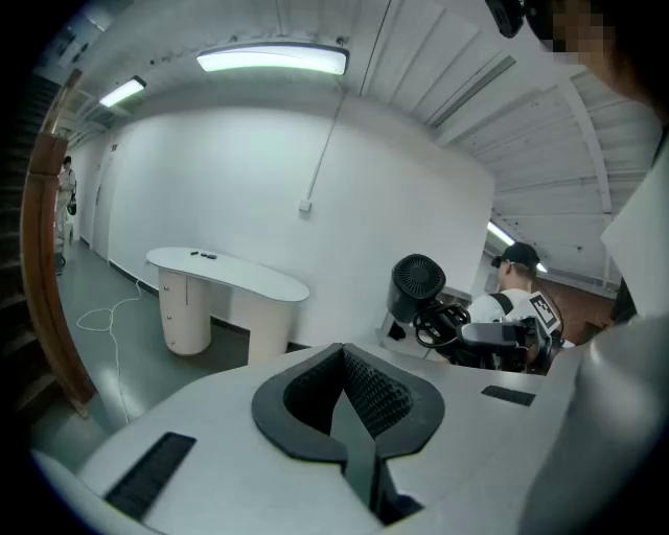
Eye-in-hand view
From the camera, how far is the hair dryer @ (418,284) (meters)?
0.188 m
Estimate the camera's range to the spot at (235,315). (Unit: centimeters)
135.6 cm
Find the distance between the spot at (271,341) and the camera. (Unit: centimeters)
97.8 cm
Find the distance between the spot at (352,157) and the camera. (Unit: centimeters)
116.9 cm
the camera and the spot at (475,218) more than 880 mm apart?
Yes
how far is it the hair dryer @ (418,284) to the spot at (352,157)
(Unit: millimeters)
1364 mm
